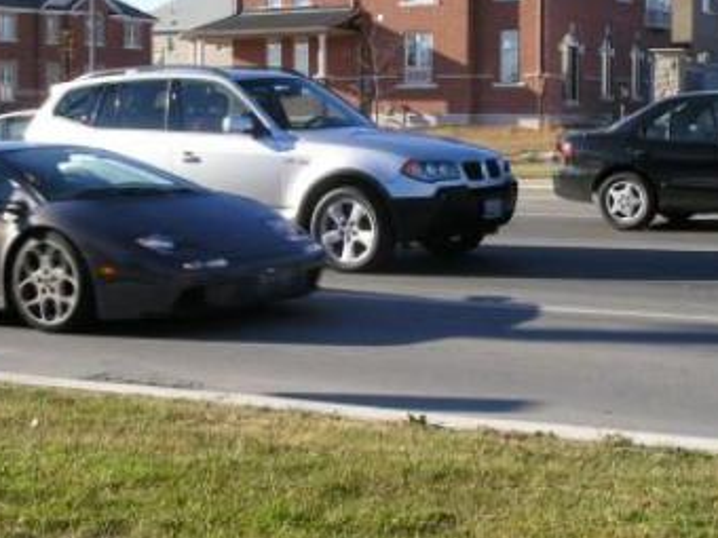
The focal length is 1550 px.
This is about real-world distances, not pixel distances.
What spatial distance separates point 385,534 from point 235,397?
9.40 ft

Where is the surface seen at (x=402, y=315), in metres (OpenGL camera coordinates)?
(0.31, -0.34, -11.27)

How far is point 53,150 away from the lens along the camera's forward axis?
450 inches

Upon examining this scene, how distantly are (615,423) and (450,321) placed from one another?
3.40m

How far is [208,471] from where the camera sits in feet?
20.0

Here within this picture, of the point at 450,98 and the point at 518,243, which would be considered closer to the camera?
the point at 518,243

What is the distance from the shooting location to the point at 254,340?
33.8 feet

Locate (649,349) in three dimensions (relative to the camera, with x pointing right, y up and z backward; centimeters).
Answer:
(183, -51, -980)

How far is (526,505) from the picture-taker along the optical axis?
5.57 m

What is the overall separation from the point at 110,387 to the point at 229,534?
3261 mm

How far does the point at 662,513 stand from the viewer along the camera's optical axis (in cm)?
542

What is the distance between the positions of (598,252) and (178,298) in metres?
5.97

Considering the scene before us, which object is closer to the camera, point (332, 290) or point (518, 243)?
point (332, 290)

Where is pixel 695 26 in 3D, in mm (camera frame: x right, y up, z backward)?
(14614, 10537, -67165)

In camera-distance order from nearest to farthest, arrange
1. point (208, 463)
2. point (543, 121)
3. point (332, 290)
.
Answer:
point (208, 463)
point (332, 290)
point (543, 121)

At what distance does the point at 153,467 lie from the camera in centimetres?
615

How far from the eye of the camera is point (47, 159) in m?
11.2

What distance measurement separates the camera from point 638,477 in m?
6.01

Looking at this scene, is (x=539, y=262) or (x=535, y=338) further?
(x=539, y=262)

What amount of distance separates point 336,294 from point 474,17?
146 ft

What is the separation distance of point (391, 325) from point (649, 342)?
5.95 ft

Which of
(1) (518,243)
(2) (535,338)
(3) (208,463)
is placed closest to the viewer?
(3) (208,463)

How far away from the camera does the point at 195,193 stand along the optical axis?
1127 centimetres
